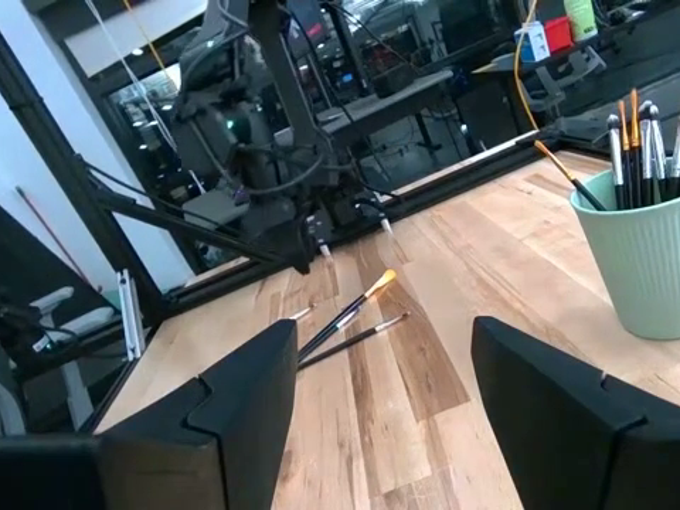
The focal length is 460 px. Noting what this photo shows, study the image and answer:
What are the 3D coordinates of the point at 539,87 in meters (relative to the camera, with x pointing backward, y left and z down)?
(-2.919, -1.272, -1.072)

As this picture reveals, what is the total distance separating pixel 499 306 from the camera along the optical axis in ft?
1.41

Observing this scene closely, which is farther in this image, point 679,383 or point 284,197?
point 284,197

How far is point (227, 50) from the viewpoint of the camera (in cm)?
48.3

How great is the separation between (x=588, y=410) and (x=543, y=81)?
129.95 inches

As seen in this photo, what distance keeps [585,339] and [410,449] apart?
0.16 meters

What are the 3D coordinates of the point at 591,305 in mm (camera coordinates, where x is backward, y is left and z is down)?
(-375, -207, 41)

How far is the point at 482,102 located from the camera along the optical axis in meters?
3.30

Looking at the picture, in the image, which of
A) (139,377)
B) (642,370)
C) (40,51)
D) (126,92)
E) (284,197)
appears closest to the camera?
(642,370)

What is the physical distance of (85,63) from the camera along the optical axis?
321.5cm

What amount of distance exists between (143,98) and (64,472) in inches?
150.28

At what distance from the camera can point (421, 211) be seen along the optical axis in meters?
0.75

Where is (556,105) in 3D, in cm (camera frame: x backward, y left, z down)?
(-304.9, -144.4, -99.8)

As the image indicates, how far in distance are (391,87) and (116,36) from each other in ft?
9.19

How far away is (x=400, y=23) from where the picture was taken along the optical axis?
11.051 ft

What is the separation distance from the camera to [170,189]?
362.9cm

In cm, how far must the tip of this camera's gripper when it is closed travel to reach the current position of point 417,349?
32.6

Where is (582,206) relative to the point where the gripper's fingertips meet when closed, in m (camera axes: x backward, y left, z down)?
(-0.220, -0.162, -0.054)

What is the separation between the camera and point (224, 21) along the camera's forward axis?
50.0cm

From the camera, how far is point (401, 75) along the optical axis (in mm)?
1244

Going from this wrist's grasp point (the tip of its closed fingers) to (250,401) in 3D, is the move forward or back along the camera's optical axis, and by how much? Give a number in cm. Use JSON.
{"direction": "back", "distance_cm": 3.9}

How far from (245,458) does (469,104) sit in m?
3.56

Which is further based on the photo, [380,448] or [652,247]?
[380,448]

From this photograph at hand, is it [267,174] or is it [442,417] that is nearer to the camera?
[442,417]

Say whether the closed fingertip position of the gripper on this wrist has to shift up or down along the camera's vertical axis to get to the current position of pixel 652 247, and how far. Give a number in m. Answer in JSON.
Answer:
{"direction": "up", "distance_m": 0.023}

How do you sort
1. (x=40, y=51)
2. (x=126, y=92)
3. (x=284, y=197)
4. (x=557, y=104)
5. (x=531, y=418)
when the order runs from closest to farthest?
(x=531, y=418) < (x=284, y=197) < (x=40, y=51) < (x=557, y=104) < (x=126, y=92)

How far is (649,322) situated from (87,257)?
3204 mm
